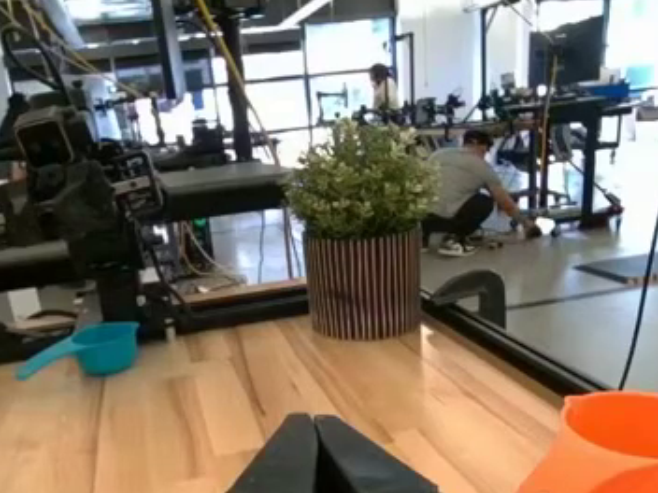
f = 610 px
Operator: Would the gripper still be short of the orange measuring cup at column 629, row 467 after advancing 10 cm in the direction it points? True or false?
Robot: True.
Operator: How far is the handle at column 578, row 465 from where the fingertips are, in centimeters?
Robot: 28.1 cm.
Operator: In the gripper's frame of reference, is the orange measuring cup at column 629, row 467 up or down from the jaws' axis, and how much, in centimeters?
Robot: 12.5 cm down.
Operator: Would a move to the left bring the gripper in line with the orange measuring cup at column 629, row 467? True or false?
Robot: False.
